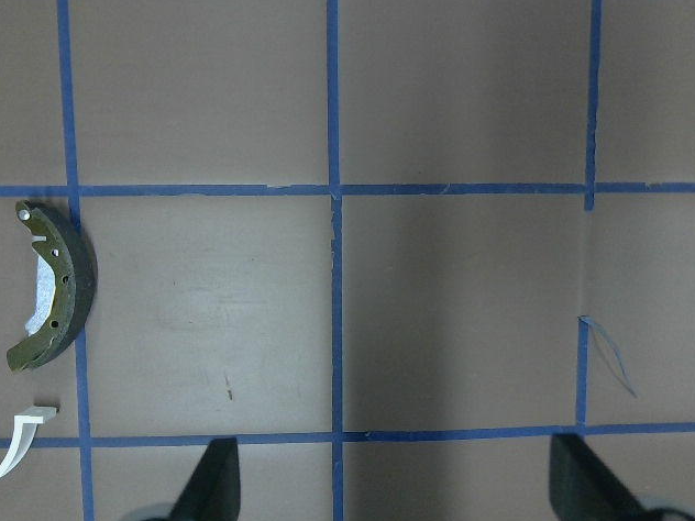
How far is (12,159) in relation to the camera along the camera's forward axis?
45.9 centimetres

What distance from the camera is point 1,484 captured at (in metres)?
0.512

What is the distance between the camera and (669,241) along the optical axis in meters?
0.490

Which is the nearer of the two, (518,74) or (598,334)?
(518,74)

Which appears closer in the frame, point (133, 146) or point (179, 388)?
point (133, 146)

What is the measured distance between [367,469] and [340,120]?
0.344 meters

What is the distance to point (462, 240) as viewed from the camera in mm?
483

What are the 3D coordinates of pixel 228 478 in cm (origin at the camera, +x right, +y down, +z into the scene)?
(-3.1, 5.7, 13.5)

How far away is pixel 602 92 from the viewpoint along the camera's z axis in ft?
1.525

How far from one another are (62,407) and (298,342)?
236mm

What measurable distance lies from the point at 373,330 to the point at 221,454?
363 mm

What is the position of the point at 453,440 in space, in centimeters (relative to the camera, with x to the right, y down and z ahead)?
(10.7, 18.2, 51.5)

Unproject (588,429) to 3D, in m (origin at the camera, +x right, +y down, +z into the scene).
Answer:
(0.247, 0.173, 0.519)

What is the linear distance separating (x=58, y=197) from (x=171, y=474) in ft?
0.941

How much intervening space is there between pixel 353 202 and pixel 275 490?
0.985 ft

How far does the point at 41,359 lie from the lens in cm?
46.1

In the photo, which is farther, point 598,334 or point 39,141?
point 598,334

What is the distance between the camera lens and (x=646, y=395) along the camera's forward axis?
0.515 m

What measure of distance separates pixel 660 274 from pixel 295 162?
36.9 centimetres

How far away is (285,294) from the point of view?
1.595ft

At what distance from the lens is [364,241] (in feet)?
1.577
